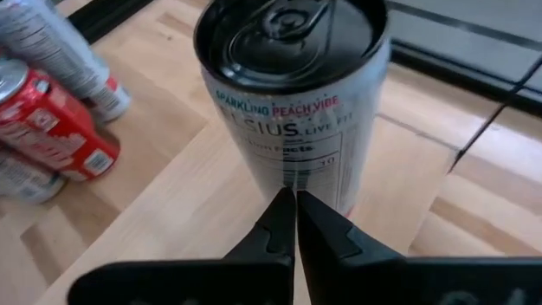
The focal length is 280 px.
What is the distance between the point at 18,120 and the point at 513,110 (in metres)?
0.45

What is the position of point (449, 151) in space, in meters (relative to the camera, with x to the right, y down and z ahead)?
(0.140, -0.001, 0.217)

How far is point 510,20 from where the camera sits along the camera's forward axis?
33.3 cm

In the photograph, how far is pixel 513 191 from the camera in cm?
23.6

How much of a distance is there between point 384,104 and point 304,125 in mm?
250

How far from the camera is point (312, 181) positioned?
0.366 ft

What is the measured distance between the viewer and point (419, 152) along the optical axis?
22.1cm

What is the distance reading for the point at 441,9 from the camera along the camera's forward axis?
1.185 feet

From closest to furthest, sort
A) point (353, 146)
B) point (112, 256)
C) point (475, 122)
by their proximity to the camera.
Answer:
point (353, 146)
point (112, 256)
point (475, 122)

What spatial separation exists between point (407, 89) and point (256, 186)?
206 millimetres

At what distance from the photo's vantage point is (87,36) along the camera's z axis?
0.45m

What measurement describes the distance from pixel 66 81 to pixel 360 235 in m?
0.34

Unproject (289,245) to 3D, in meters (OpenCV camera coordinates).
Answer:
(0.004, 0.021, 0.064)

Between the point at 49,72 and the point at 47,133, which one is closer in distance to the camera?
the point at 47,133

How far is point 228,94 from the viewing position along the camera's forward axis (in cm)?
8.1

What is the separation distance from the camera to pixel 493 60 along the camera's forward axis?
301 millimetres

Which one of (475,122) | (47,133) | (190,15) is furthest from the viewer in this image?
(190,15)

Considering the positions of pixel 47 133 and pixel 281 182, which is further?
pixel 47 133

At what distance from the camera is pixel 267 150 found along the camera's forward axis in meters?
0.10

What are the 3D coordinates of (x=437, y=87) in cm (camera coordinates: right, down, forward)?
(18.4, -7.1, 30.5)

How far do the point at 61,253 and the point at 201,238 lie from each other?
0.553 ft

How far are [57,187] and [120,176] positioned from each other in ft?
0.23

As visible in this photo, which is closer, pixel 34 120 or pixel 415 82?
pixel 34 120
